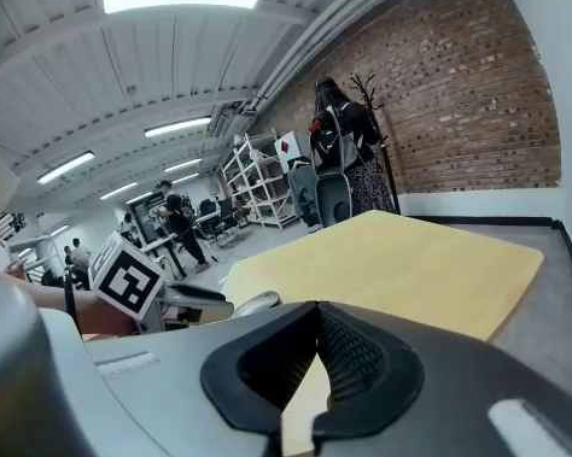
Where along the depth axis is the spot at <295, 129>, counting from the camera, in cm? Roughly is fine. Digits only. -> 293
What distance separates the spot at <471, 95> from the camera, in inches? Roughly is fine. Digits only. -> 32
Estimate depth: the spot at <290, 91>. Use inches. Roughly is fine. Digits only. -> 103
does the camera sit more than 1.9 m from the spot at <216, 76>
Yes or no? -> Yes.
